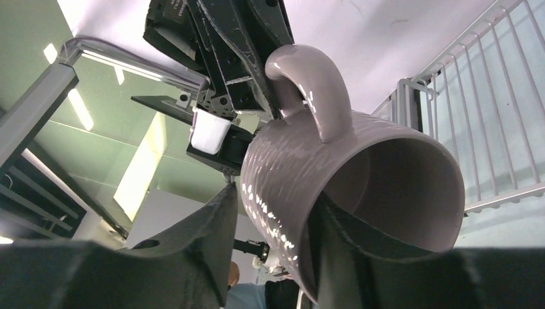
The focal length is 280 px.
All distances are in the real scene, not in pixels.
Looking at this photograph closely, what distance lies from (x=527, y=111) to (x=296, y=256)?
44.5 centimetres

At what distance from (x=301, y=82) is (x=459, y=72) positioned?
0.562m

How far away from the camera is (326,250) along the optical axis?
73 mm

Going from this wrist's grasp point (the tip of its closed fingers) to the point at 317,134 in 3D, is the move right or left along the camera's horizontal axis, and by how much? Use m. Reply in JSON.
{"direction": "right", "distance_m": 0.020}

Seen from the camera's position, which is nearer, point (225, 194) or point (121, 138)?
point (225, 194)

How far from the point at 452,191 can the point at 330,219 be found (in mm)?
73

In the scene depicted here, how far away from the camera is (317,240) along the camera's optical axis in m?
0.087

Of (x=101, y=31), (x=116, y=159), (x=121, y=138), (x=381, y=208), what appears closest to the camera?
(x=381, y=208)

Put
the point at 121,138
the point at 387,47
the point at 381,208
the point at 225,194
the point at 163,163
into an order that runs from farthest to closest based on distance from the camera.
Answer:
the point at 163,163
the point at 121,138
the point at 387,47
the point at 381,208
the point at 225,194

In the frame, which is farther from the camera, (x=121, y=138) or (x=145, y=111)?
(x=121, y=138)

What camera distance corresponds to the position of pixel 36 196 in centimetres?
259.1

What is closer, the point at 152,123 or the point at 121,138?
the point at 152,123

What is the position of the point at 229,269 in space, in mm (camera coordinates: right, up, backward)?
(-15, -37, -90)

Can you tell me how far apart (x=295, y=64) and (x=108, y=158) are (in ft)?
7.519

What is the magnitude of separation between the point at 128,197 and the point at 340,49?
2550mm

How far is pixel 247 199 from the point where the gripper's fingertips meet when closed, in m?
0.018

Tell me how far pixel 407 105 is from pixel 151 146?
4.989 ft

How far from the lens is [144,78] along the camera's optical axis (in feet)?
3.645

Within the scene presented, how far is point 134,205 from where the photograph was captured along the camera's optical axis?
2.734 m

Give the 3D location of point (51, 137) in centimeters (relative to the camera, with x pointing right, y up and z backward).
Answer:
(-158.0, 12.2, -193.4)

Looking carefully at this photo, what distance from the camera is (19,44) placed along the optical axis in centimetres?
127.0

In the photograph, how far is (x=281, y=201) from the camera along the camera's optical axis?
11.8 centimetres

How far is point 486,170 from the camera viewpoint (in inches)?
16.13

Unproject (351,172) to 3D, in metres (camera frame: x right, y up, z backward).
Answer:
(0.048, -0.011, -0.172)

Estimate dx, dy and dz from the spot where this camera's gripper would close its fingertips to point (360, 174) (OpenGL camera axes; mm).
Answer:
(55, 4, -24)

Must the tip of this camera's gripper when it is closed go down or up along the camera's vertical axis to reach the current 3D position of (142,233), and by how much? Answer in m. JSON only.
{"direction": "down", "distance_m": 0.545}

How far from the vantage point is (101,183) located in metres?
2.518
